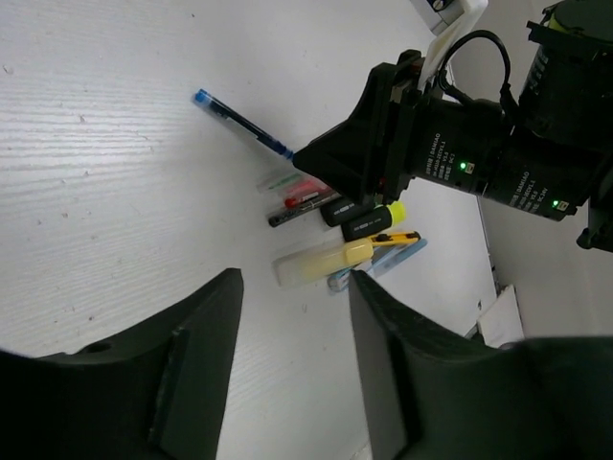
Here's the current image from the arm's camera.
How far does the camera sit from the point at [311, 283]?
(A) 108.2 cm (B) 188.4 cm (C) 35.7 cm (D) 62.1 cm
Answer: C
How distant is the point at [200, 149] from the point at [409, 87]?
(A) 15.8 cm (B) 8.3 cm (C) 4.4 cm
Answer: A
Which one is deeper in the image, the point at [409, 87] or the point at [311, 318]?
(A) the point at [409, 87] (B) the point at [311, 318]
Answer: B
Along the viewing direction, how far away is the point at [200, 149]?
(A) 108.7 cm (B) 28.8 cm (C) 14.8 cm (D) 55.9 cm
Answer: B
